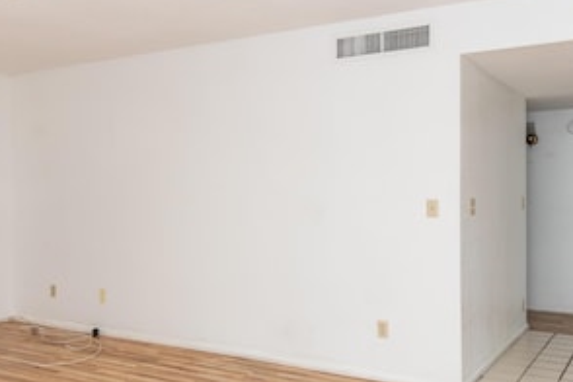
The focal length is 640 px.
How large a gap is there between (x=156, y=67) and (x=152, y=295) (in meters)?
1.96

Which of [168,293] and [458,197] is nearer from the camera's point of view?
[458,197]

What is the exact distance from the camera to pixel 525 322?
614cm

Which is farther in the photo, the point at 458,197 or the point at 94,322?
the point at 94,322

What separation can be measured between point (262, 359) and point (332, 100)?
203cm

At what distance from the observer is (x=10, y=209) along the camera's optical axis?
6441mm

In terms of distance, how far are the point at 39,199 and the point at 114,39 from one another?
6.83ft

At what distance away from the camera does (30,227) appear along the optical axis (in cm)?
630

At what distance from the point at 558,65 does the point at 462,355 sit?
2.08 metres

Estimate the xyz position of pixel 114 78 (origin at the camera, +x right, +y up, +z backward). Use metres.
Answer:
(-1.55, 1.00, -5.70)

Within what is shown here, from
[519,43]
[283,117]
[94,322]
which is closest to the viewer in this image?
[519,43]

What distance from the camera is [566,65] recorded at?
4.50 metres

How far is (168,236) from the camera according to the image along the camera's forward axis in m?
5.42

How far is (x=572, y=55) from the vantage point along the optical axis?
4198 millimetres

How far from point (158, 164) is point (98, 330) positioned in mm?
1646

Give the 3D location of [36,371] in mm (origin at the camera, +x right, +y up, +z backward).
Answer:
(-1829, -1315, -4557)

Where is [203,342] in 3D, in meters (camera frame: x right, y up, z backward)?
(-0.69, -1.24, -5.20)

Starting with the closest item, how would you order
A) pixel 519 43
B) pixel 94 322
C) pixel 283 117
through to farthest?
pixel 519 43, pixel 283 117, pixel 94 322

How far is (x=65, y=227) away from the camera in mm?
6048

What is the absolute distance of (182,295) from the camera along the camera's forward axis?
17.5ft

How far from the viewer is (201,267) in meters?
5.23

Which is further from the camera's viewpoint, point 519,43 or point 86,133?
point 86,133

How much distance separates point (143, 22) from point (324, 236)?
1988 mm
